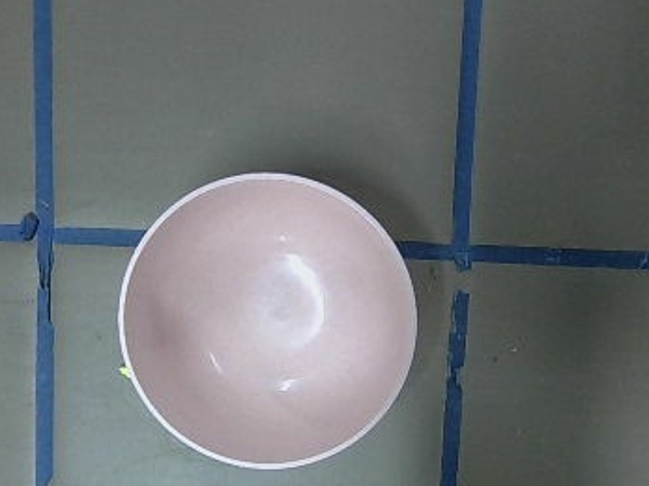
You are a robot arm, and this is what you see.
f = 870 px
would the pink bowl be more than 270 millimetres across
Nope
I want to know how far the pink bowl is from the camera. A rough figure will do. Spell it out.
Four hundred ninety-five millimetres
